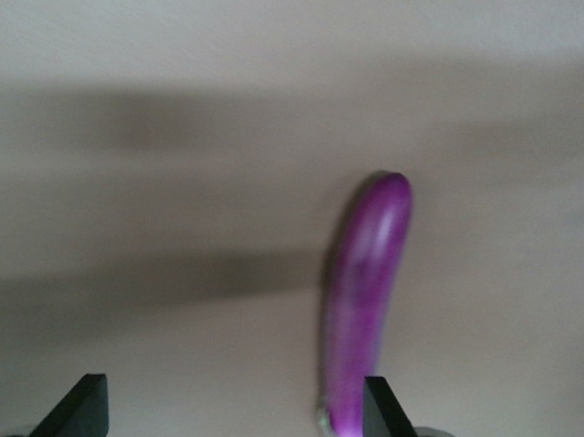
Question: After a 20 centimeters push forward along its pointing axis, is the end effector still shy of the long purple eggplant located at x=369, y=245?
Answer: Nope.

Question: how far left-right is the long purple eggplant relative to the hand
In centimeters, please. Reply in plain English.
Answer: Just about 7.3 centimeters to the right.

